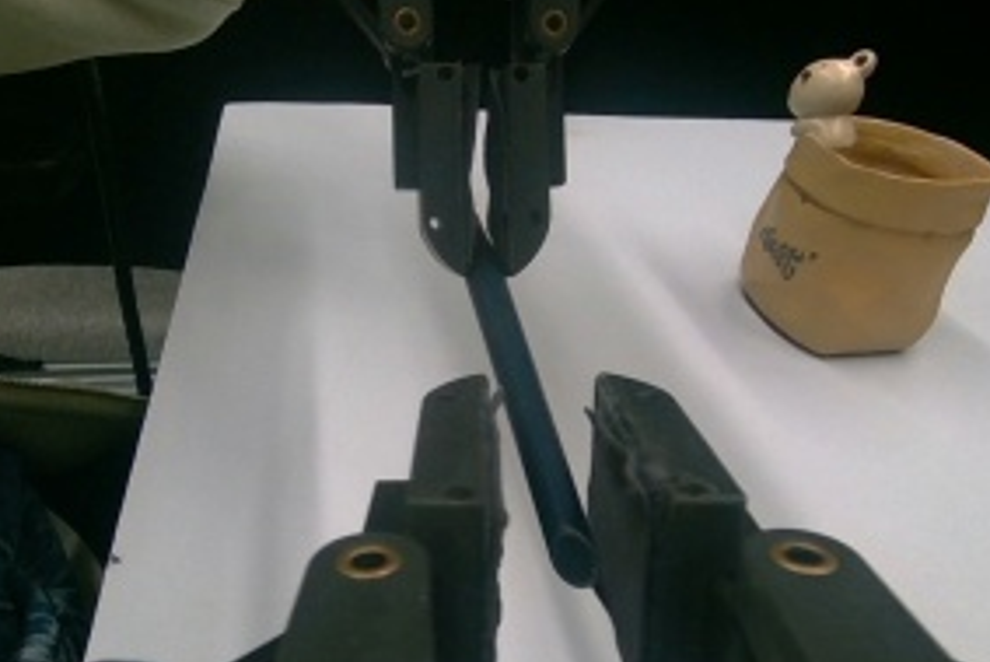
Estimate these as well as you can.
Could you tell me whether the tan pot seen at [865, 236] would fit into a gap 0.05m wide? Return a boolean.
false
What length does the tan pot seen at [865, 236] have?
Maybe 0.105m.
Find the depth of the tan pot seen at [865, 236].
The tan pot seen at [865, 236] sits about 0.282m away.
